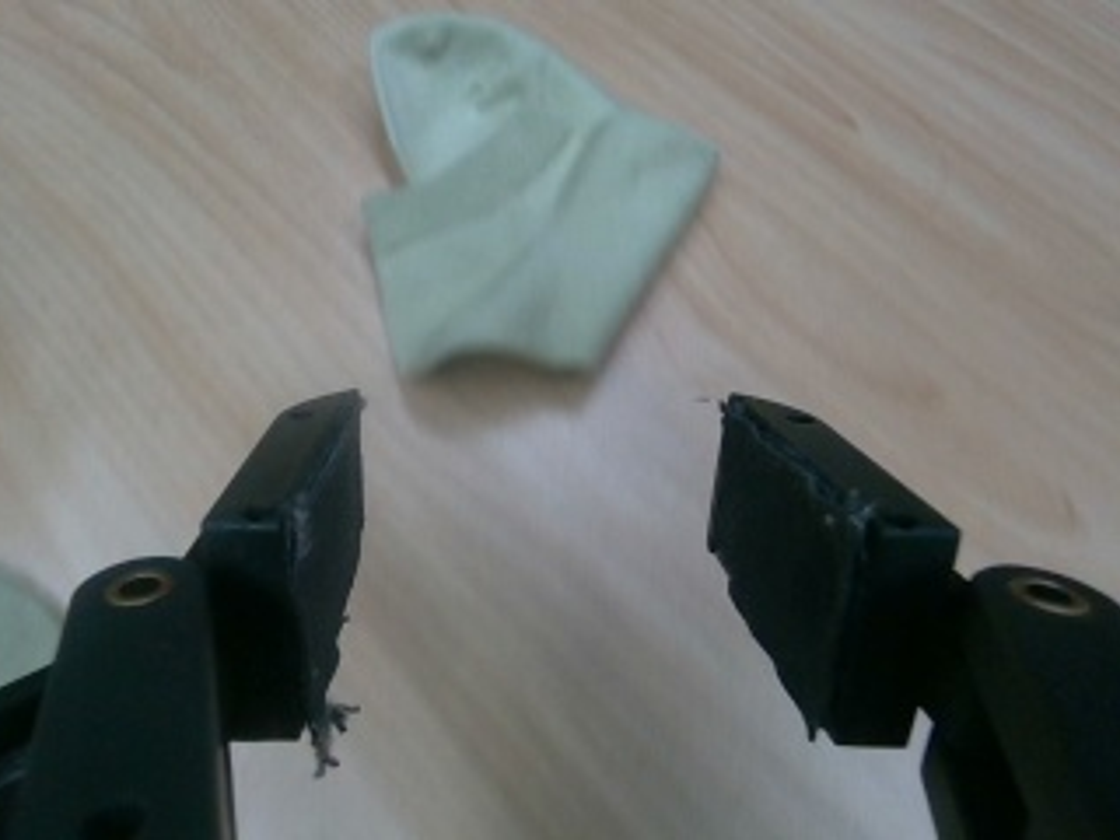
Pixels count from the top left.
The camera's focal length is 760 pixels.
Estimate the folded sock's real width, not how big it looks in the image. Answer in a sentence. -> In reality, the folded sock is 94 mm wide.
